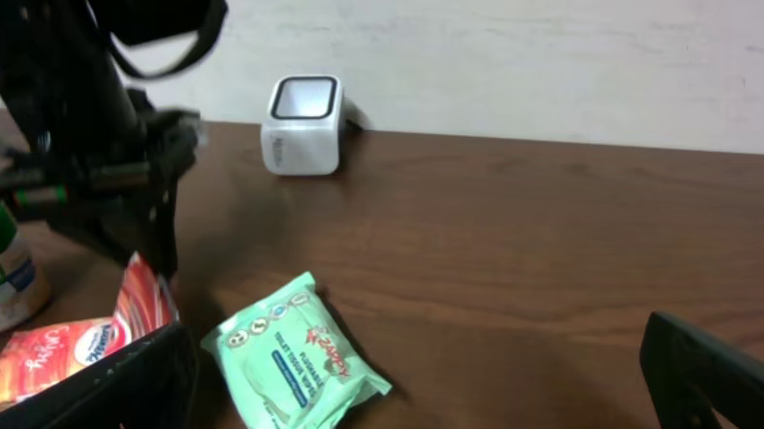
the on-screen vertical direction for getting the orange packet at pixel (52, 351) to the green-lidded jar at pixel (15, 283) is up
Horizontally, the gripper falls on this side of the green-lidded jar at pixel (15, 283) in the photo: right
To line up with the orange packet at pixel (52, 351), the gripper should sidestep left.
